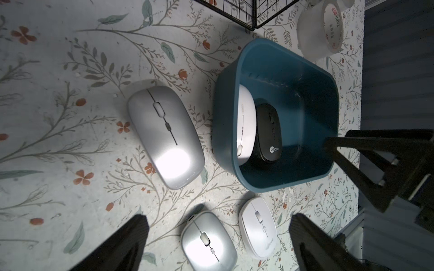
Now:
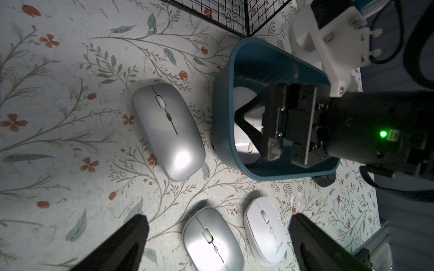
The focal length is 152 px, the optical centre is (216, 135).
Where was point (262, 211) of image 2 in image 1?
[256, 212]
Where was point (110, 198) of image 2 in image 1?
[108, 209]
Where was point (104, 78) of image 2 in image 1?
[94, 80]
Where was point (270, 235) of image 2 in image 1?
[263, 233]
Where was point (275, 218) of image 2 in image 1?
[268, 217]
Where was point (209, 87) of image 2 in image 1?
[210, 87]
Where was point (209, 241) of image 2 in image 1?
[207, 244]
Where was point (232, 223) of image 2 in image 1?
[227, 222]
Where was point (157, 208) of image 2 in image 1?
[156, 215]
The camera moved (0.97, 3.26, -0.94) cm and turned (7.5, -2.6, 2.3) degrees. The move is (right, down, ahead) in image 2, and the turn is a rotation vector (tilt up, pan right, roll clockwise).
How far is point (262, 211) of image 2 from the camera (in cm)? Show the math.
Match in image 1: (256, 212)
Lens distortion: small, but non-square pixels can throw off triangulation
Depth ≈ 22.6 cm
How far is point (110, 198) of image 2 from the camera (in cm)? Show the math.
Match in image 1: (108, 209)
Lens distortion: small, but non-square pixels can throw off triangulation
Depth ≈ 15.5 cm
